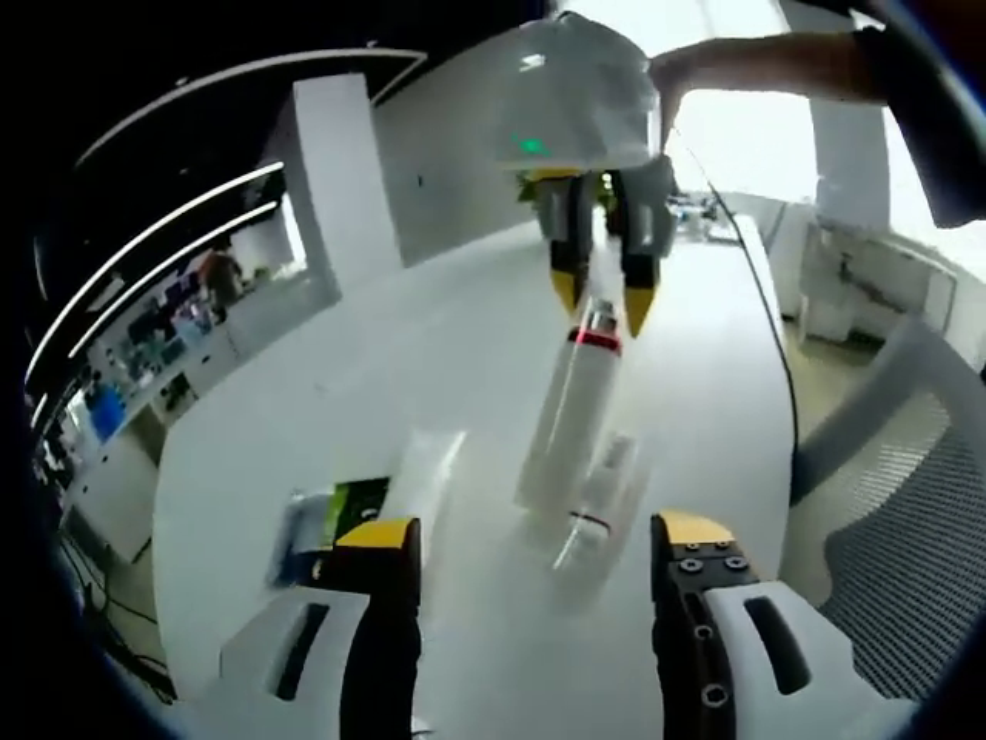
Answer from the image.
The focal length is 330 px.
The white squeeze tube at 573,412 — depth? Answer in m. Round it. The white squeeze tube at 573,412 is at a depth of 0.20m.
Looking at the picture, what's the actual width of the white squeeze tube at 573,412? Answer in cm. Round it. Side to side, the width of the white squeeze tube at 573,412 is about 4cm.
